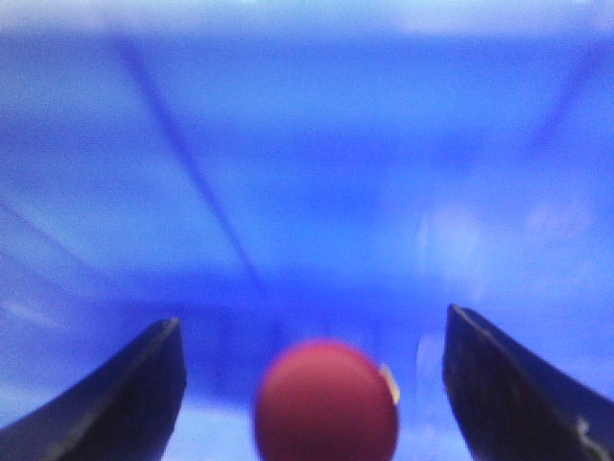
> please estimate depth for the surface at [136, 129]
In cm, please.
13.1 centimeters
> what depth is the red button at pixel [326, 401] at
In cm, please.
12.6 centimeters
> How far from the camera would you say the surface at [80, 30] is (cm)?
10.9 centimeters
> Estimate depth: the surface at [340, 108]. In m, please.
0.120 meters
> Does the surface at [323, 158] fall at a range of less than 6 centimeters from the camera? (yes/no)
No
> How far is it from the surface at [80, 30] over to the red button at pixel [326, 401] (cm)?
11.0 centimeters
